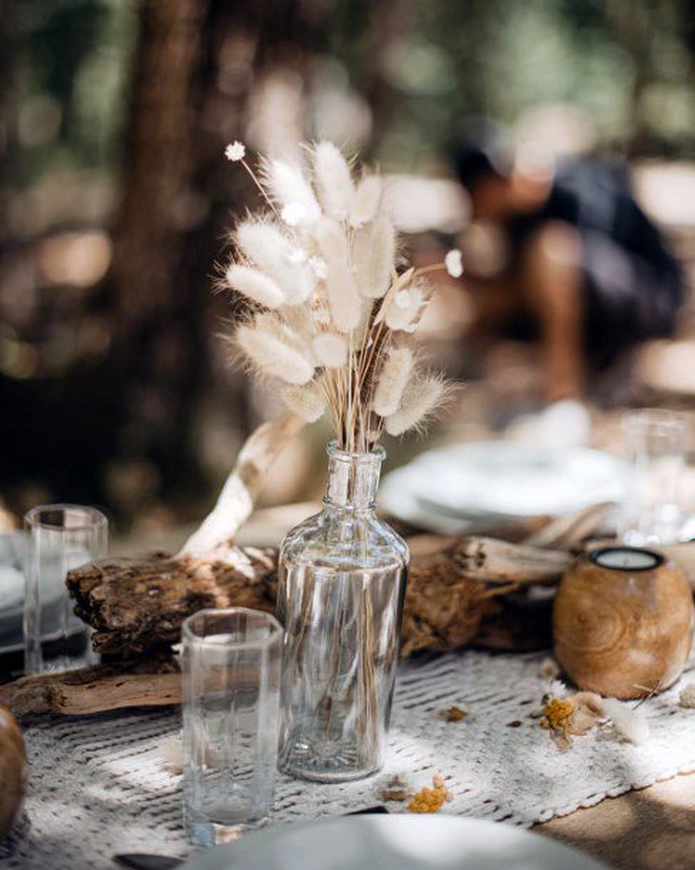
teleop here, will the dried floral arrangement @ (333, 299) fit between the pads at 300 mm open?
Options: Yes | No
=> Yes
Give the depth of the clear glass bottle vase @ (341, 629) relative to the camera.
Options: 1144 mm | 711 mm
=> 1144 mm
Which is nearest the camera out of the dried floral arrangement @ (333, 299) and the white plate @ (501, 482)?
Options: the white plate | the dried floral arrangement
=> the dried floral arrangement
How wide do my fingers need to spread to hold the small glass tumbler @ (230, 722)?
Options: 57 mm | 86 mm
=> 57 mm
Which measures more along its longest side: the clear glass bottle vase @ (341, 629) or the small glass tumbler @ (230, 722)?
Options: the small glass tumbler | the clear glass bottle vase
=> the clear glass bottle vase
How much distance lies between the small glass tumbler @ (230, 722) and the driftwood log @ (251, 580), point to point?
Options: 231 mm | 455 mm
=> 231 mm
